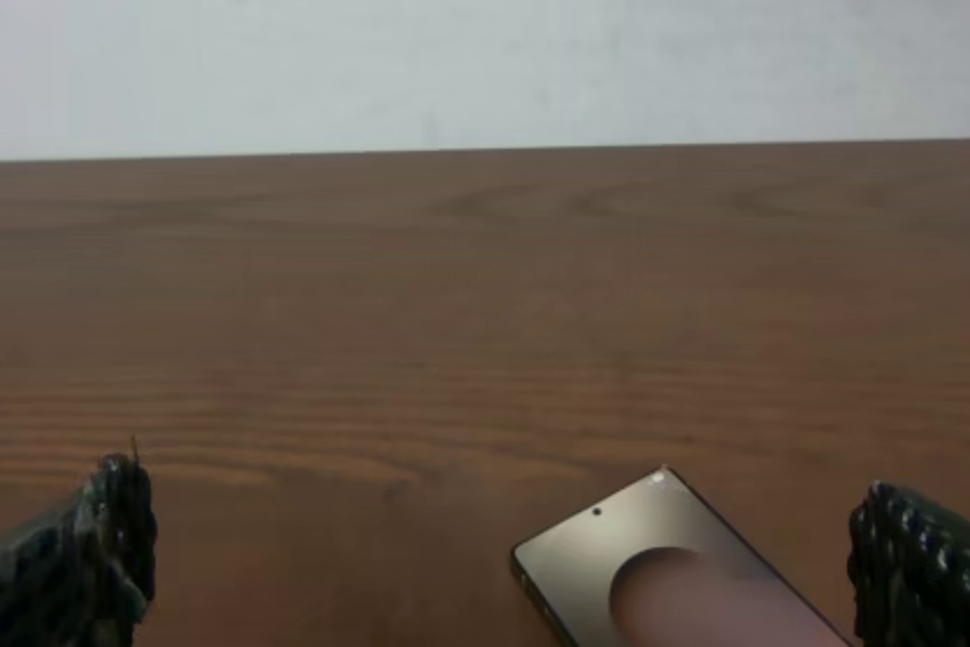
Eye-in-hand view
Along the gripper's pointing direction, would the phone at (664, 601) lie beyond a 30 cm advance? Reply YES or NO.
NO
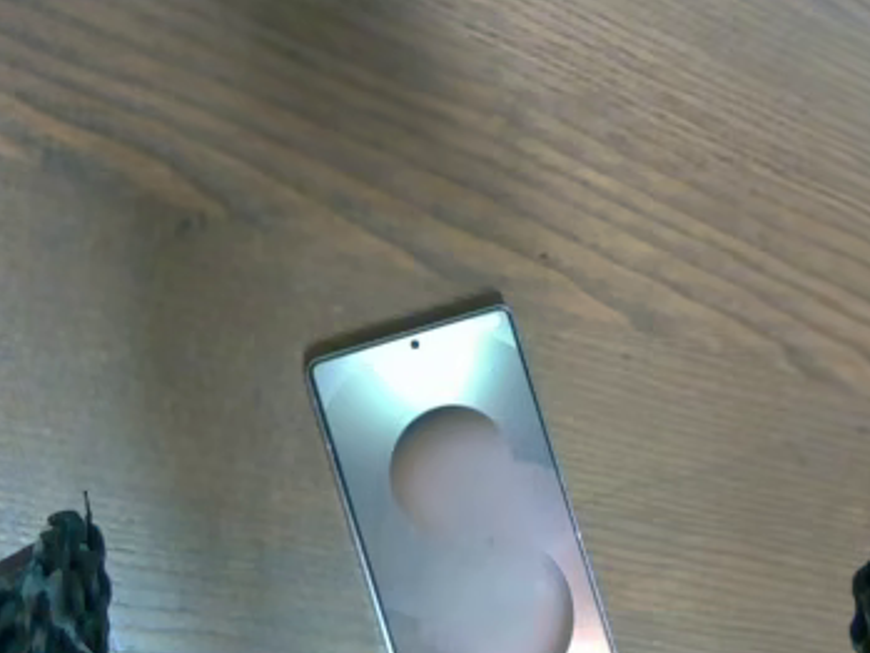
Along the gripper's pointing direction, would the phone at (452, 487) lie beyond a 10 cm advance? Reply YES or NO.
YES
